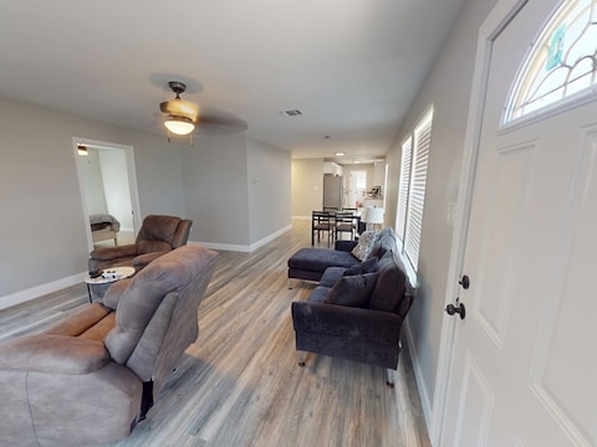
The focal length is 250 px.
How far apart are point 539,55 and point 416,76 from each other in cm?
164

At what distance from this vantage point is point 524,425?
718mm

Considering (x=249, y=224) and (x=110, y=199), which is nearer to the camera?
(x=249, y=224)

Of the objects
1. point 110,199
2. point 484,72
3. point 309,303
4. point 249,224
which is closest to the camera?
point 484,72

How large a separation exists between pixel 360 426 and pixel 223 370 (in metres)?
1.09

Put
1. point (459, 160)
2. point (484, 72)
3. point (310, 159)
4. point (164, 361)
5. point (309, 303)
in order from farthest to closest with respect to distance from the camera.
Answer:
point (310, 159)
point (309, 303)
point (164, 361)
point (459, 160)
point (484, 72)

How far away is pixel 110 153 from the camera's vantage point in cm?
660

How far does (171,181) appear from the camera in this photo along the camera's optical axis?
5.27 m

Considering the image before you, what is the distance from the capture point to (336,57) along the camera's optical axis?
1947mm

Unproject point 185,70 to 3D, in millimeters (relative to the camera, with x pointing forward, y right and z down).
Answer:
(2158, -950, -1301)

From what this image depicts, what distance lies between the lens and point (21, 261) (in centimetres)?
316

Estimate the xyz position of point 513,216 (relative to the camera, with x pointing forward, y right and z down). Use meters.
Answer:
(0.83, 0.70, -0.02)

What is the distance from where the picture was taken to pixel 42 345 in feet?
4.33

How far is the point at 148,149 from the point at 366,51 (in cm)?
438

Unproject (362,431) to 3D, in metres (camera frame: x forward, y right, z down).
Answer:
(1.56, 0.40, 1.28)

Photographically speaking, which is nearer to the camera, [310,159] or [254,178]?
[254,178]

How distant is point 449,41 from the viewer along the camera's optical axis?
1.59 m

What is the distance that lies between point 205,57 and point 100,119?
294 cm

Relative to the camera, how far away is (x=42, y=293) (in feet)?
11.0

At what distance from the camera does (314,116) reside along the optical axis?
3.49m

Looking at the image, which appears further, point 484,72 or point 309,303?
point 309,303

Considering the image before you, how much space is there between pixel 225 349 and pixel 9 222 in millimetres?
3078

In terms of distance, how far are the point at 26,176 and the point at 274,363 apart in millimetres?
3729
